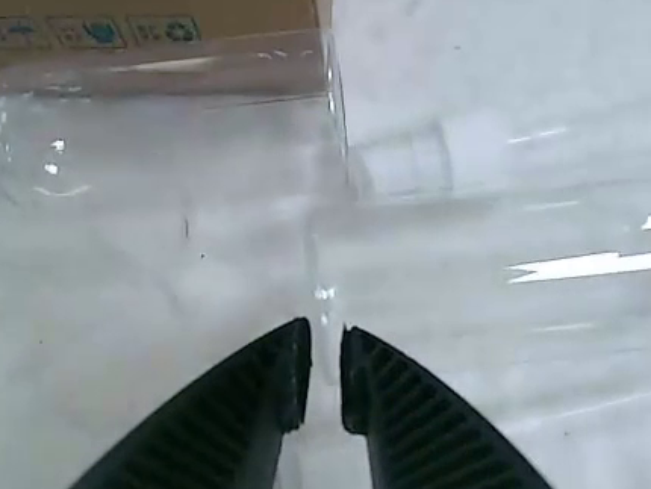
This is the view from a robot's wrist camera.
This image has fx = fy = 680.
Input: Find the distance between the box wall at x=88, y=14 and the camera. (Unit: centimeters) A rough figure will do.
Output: About 19 centimeters.
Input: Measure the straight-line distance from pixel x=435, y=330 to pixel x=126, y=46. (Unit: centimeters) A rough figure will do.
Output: Approximately 12 centimeters.
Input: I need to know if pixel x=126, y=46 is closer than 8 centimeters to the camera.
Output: no
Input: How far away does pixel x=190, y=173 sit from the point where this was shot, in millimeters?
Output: 214 millimeters.
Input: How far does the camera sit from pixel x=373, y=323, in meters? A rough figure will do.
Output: Somewhere near 0.19 meters.
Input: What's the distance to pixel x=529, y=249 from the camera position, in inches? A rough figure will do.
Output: 7 inches.
